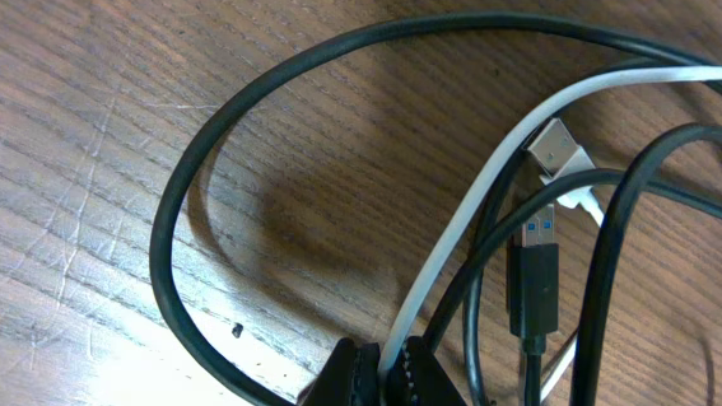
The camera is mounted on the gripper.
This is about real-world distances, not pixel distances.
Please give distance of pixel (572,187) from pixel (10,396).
16.1 cm

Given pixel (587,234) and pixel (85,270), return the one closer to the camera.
pixel (85,270)

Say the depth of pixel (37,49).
9.8 cm

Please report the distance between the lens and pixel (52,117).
10.0 cm

